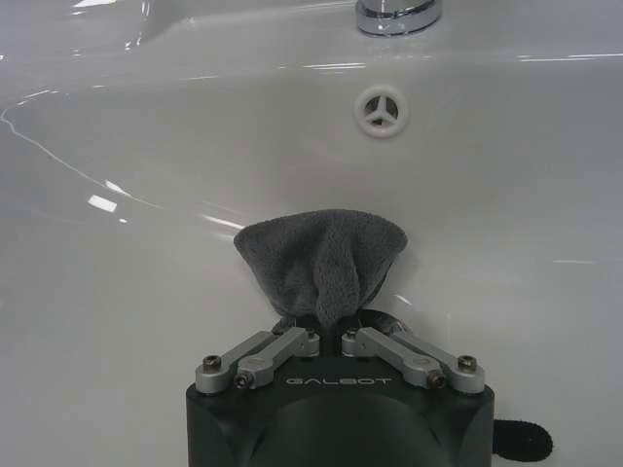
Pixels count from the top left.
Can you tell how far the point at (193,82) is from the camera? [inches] approximately 8.9 in
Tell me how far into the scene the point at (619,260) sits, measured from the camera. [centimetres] approximately 19.1 cm
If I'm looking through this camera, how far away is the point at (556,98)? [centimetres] approximately 17.5 cm
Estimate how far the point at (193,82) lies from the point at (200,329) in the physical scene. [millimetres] approximately 153 mm
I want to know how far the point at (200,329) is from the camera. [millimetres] approximately 240 mm
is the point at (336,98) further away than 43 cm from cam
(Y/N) N
